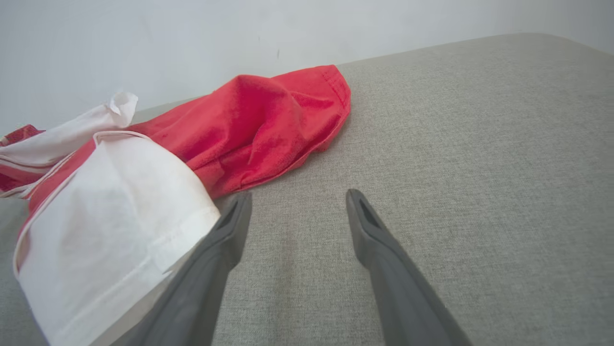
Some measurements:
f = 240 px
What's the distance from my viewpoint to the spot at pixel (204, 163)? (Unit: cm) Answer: 17.6
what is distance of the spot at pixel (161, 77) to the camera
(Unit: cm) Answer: 58.1
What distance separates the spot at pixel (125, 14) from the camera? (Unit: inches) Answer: 19.2
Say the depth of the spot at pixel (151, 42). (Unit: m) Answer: 0.527
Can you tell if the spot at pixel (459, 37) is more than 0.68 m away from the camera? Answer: Nope
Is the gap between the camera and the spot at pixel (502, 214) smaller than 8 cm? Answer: Nope
